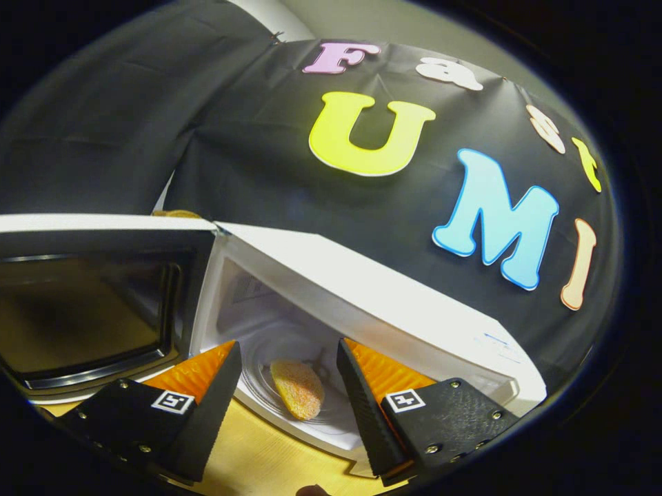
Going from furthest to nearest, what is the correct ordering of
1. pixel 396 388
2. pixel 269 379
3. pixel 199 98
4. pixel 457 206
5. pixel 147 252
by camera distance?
pixel 199 98
pixel 457 206
pixel 269 379
pixel 147 252
pixel 396 388

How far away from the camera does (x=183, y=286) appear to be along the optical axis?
19.2cm

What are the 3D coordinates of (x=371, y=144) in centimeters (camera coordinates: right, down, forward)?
(12.0, -31.3, 52.9)

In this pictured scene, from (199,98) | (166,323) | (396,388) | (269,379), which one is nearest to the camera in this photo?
(396,388)

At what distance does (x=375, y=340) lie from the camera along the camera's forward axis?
0.14 meters

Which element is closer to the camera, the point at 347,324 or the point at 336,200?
the point at 347,324

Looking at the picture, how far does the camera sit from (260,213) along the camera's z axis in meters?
0.61

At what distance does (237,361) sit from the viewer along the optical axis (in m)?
0.12

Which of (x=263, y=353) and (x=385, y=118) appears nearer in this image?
(x=263, y=353)

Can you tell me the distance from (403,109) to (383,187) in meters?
0.29

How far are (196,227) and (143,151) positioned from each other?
34.18 inches

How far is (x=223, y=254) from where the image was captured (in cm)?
21.3

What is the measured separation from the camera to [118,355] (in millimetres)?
126

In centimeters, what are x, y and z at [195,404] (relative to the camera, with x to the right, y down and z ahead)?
(-5.1, 7.4, 5.5)

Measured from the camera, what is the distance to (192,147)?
665 millimetres

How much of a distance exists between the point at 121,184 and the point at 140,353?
880 mm

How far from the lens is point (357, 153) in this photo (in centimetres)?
52.1

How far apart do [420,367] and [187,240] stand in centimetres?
23.3

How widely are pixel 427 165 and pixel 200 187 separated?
71.2 cm

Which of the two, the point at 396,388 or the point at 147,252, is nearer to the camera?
the point at 396,388

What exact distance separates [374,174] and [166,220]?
0.46 m

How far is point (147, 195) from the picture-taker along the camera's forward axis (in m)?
0.63

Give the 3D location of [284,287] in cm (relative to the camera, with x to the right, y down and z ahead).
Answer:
(-3.9, 3.8, 18.0)
